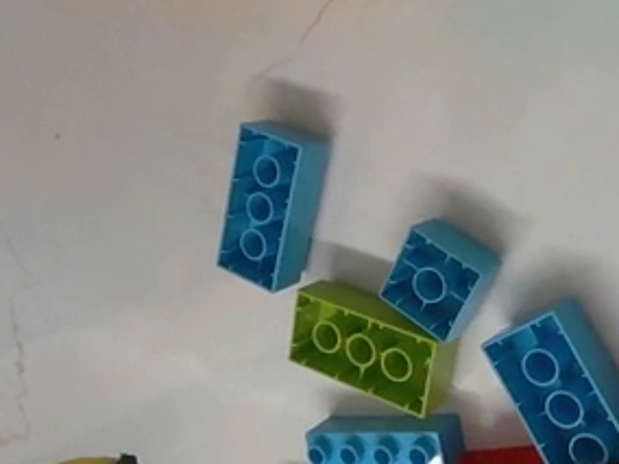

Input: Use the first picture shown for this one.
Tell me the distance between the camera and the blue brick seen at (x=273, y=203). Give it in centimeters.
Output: 34.4
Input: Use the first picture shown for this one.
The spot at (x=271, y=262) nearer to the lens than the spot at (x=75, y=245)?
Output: yes
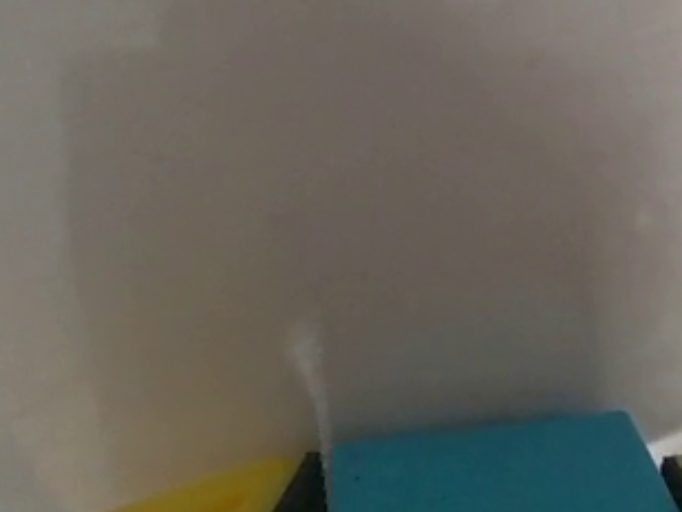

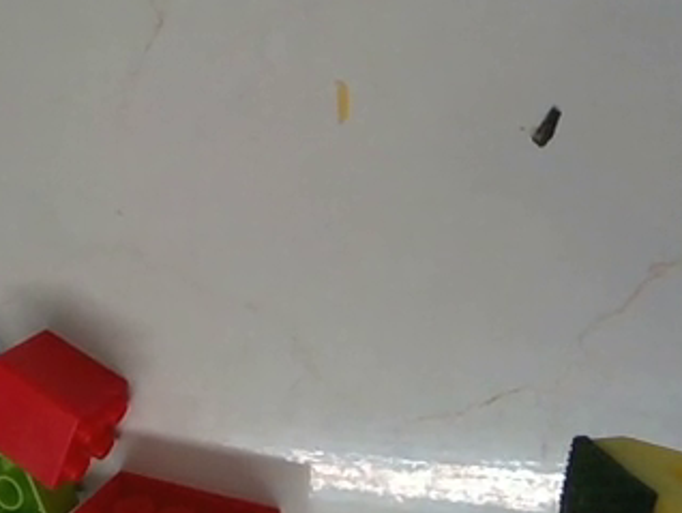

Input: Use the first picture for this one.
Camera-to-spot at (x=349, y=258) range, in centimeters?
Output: 35.5
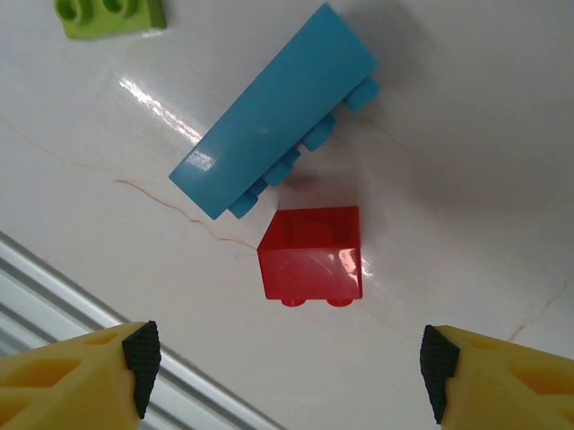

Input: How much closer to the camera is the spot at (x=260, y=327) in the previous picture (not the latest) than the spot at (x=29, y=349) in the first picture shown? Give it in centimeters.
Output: 21.3
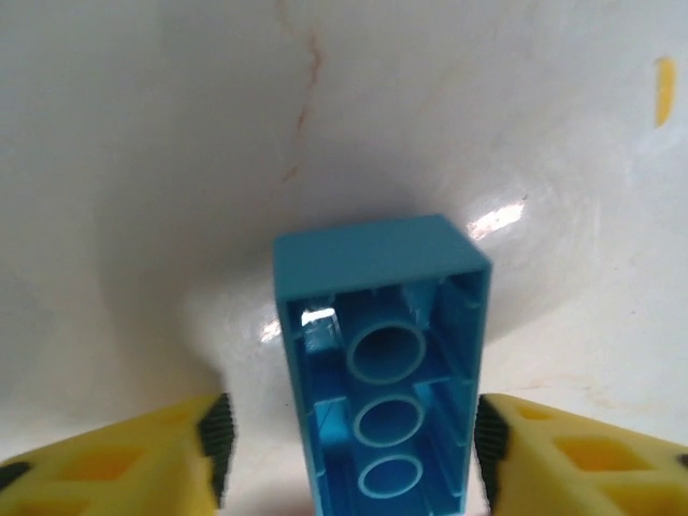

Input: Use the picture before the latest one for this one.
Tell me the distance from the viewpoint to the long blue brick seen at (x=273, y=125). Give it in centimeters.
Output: 9.4
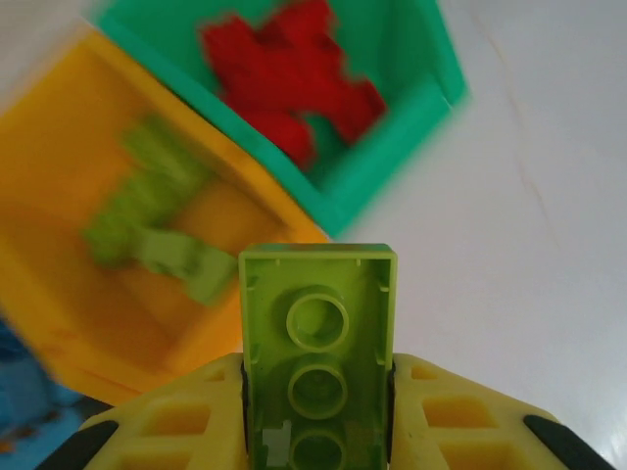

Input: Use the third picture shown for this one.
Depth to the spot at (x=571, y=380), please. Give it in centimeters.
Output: 25.3
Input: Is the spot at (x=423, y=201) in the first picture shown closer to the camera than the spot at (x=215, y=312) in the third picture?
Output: no
